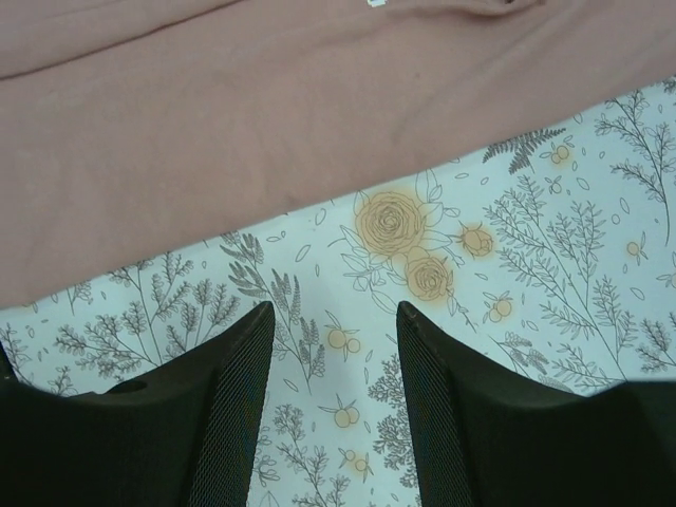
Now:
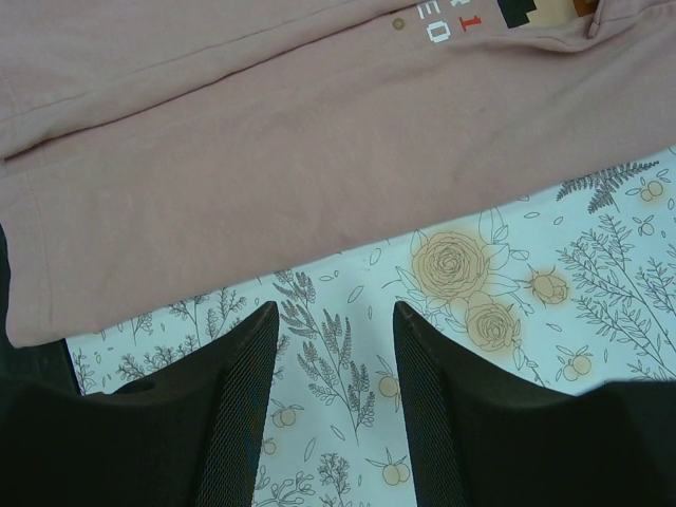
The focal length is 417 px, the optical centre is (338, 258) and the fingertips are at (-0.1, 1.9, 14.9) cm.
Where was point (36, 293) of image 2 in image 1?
out of view
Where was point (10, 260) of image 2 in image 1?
out of view
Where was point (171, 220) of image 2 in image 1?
[106, 183]
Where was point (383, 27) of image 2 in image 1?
out of view
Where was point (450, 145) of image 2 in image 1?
[389, 108]
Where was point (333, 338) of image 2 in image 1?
[282, 296]
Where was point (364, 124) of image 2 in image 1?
[307, 86]
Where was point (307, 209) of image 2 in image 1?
[253, 171]
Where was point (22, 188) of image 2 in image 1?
out of view
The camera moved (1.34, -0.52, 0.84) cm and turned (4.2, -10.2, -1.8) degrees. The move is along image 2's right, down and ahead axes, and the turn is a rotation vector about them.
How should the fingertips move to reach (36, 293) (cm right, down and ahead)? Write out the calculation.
Same point in image 1: out of view, so can't triangulate
Estimated depth: about 25.0 cm
Right of the camera: about -18.4 cm
Down from the camera: about 2.1 cm
From the fingertips = (right, down, depth) - fingertips = (-18.4, 2.1, 25.0) - (-0.1, 1.9, 14.9) = (-18.3, 0.2, 10.1) cm
Between the fingers? no
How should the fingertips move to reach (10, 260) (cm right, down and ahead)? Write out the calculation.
Same point in image 1: out of view, so can't triangulate
Estimated depth: about 25.6 cm
Right of the camera: about -20.5 cm
Down from the camera: about 0.1 cm
From the fingertips = (right, down, depth) - fingertips = (-20.5, 0.1, 25.6) - (-0.1, 1.9, 14.9) = (-20.4, -1.8, 10.7) cm
Between the fingers? no
